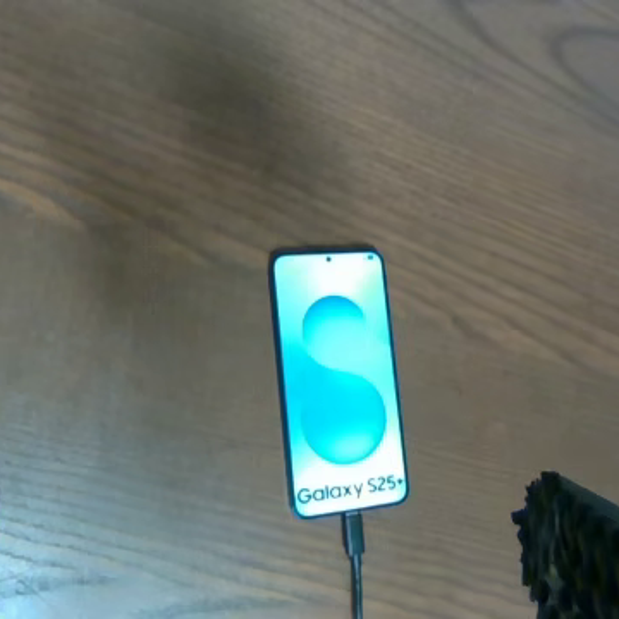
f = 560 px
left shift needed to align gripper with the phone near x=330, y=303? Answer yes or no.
No.
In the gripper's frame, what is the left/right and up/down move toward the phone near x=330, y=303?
Right by 1.8 inches / down by 3.0 inches.
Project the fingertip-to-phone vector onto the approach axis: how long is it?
9.4 inches.
